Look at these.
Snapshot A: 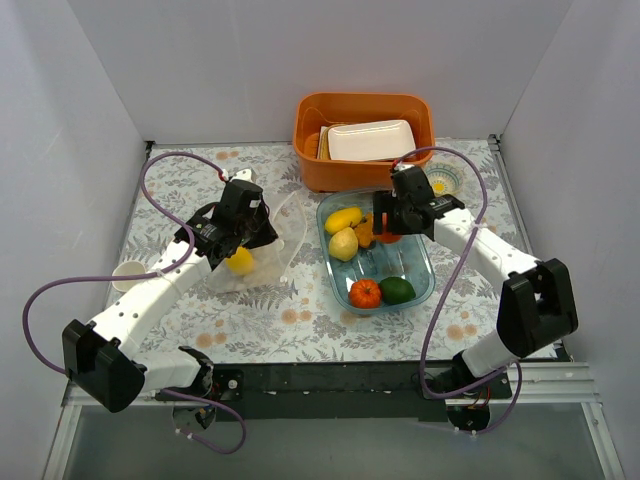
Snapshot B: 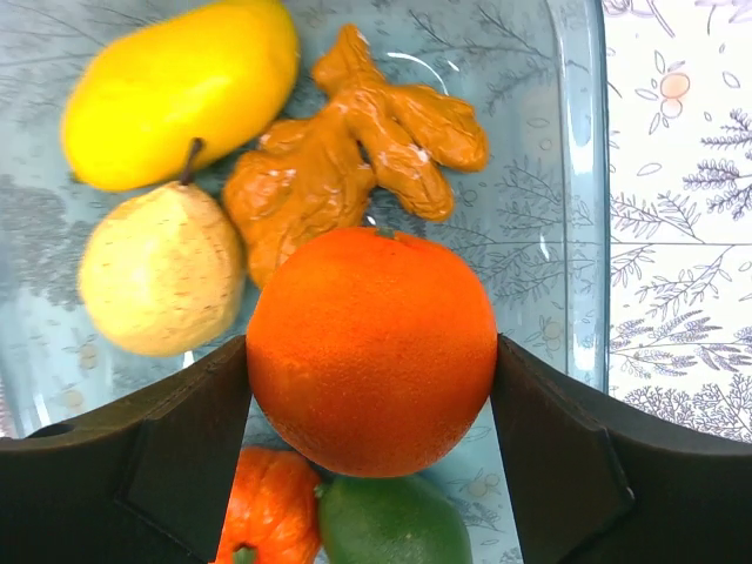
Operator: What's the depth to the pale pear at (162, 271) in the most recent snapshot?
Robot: Approx. 19.2 cm.
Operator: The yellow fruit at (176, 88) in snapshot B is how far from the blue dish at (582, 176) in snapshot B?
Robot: Approx. 19.0 cm.
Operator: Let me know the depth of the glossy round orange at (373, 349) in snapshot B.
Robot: Approx. 11.3 cm.
